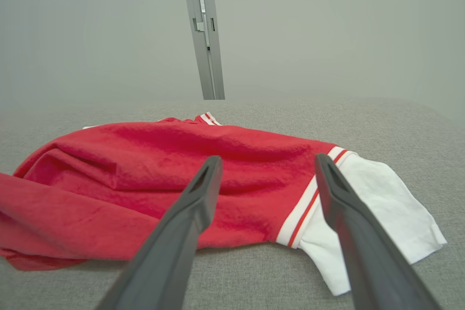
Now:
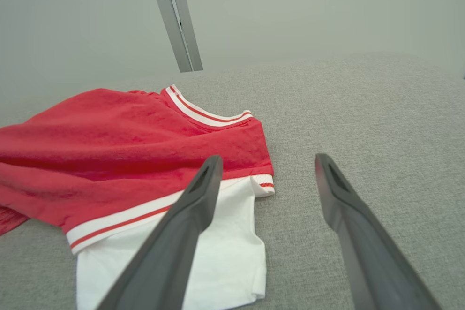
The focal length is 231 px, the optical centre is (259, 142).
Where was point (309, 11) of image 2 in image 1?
[328, 54]
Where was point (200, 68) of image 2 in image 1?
[223, 97]
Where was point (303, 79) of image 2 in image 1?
[320, 119]
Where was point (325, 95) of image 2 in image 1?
[340, 137]
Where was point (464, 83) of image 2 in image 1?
out of view
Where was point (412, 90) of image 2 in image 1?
[421, 140]
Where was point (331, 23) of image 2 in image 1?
[348, 67]
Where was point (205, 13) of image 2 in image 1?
[232, 48]
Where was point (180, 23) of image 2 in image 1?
[209, 55]
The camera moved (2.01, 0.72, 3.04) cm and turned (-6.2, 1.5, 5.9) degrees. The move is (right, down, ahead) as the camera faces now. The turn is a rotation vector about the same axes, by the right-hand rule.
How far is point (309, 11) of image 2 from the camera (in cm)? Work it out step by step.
Match in image 1: (328, 54)
Lens distortion: small
With the camera's turn undone = (328, 54) rotated by (6.2, -1.5, -5.9) degrees = (314, 18)
Shift in y = 18 − 11 = 7 px, too small to triangulate
Depth by eye ≈ 67.0 cm
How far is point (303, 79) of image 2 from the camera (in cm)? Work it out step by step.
Match in image 1: (320, 119)
Lens distortion: small
With the camera's turn undone = (320, 119) rotated by (6.2, -1.5, -5.9) degrees = (311, 88)
Shift in y = 88 − 79 = 9 px, too small to triangulate
Depth by eye ≈ 36.8 cm
